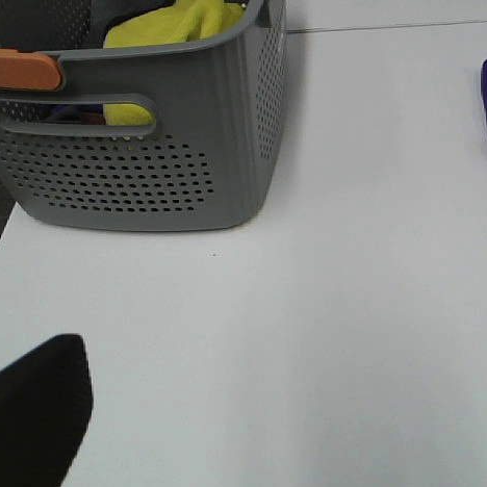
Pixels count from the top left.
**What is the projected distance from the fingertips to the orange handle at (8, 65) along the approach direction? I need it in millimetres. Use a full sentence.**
To be level with the orange handle at (8, 65), the gripper must still advance 241 mm.

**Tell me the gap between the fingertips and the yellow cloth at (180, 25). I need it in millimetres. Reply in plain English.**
Straight-line range from the fingertips to the yellow cloth at (180, 25): 431 mm.

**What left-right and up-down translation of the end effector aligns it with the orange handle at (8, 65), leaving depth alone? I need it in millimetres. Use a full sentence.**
Lining the jaws up with the orange handle at (8, 65) requires a translation of 171 mm to the left and 52 mm up.

